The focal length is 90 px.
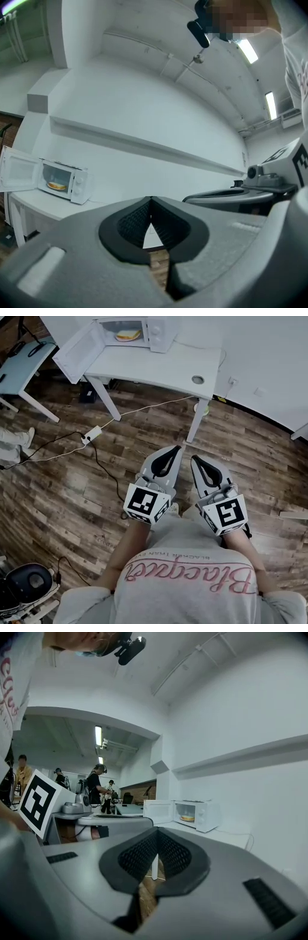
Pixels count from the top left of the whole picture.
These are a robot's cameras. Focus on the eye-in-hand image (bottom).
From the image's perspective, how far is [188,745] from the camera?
1.155 m

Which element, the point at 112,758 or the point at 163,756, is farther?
the point at 112,758

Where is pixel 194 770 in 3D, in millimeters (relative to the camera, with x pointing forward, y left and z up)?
(1228, -576, 230)

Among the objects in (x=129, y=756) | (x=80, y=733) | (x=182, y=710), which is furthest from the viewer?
(x=129, y=756)

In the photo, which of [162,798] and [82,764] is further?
[82,764]

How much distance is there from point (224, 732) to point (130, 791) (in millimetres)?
3940

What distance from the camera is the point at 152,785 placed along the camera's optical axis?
238.4 cm

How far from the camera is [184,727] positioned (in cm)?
123.2

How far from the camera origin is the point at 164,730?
5.051 ft

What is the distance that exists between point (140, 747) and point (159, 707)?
173.7cm

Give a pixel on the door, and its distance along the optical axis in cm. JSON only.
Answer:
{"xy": [157, 810], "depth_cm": 93.3}

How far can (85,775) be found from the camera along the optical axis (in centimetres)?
519.9

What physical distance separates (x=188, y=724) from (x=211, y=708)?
43.1cm

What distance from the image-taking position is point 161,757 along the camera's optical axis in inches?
55.51

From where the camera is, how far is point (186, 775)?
1.354 meters

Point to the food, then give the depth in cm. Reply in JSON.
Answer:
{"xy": [187, 818], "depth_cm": 86.4}

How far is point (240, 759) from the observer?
675mm

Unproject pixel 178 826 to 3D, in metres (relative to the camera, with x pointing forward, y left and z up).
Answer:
(0.842, -0.237, -0.405)

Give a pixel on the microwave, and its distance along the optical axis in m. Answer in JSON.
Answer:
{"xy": [200, 813], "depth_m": 0.682}

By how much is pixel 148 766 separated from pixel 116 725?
129.0 cm
